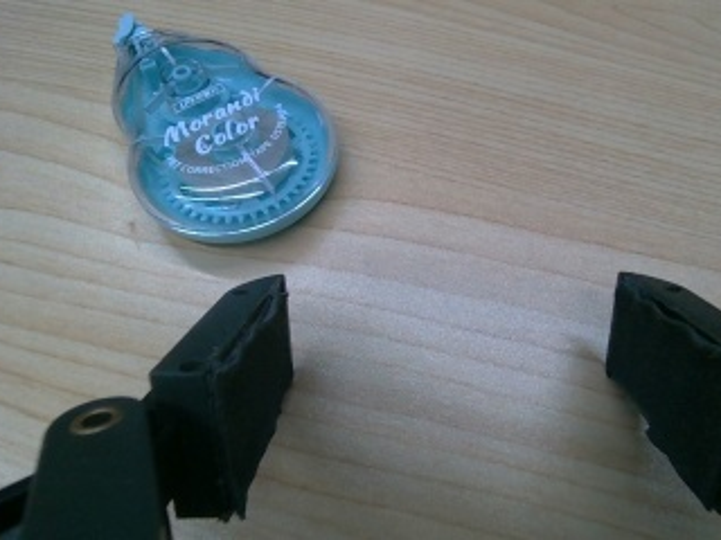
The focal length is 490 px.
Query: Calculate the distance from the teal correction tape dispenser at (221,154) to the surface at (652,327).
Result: 10 centimeters
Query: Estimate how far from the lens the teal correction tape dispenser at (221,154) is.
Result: 12 centimeters
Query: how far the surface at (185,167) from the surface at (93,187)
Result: 4 centimeters
